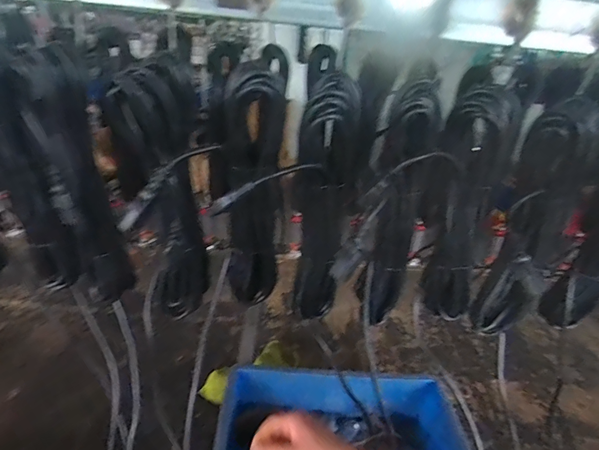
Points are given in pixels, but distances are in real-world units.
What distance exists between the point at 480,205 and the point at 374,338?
0.667 m

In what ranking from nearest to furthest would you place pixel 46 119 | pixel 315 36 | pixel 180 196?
pixel 46 119 < pixel 180 196 < pixel 315 36

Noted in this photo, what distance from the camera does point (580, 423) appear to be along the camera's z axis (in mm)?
888

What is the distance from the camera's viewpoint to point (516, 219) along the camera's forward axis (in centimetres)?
51.4

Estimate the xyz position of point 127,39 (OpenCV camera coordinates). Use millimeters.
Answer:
(-197, -213, 449)

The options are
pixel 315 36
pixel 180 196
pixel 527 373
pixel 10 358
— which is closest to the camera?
pixel 180 196

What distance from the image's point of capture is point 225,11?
0.442m

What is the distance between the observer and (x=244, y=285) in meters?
0.566

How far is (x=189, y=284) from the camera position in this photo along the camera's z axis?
57.7 cm

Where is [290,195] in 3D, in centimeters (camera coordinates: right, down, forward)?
(-1.2, -3.8, 50.1)

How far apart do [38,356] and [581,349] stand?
1.440m

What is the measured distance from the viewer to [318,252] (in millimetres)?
542

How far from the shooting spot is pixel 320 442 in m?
0.465

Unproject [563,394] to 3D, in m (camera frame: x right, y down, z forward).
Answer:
(0.646, 0.413, 0.957)

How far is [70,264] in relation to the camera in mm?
570

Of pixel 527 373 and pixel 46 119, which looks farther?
pixel 527 373

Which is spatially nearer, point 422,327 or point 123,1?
point 123,1

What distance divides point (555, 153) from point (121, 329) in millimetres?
668

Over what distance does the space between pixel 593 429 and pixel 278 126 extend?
3.250 feet

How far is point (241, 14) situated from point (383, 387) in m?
0.695

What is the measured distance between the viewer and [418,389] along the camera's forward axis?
76.1 centimetres

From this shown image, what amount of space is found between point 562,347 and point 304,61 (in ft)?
3.417

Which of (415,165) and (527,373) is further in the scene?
(527,373)
